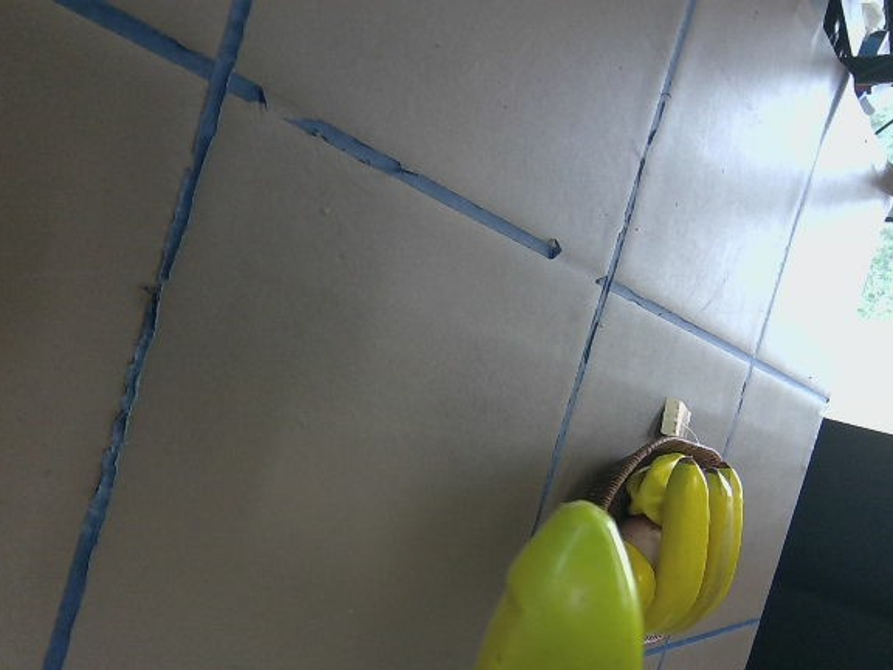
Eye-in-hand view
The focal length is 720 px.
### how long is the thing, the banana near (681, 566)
That's around 16.0 cm.

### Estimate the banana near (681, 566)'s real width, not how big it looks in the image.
That'd be about 4.0 cm.

